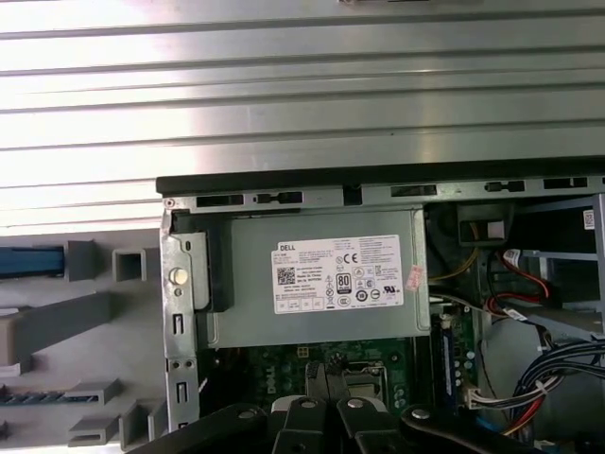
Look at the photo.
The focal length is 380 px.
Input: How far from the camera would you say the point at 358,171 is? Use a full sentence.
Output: The point at 358,171 lies at roughly 0.211 m from the camera.
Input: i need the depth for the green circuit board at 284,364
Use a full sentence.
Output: The green circuit board at 284,364 lies at roughly 0.356 m from the camera.
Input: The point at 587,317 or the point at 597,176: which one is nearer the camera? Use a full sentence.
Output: Of the two, the point at 587,317 and the point at 597,176, the one nearest the camera is the point at 597,176.
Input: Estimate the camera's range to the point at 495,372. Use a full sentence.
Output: The camera sees the point at 495,372 at a depth of 0.364 m.
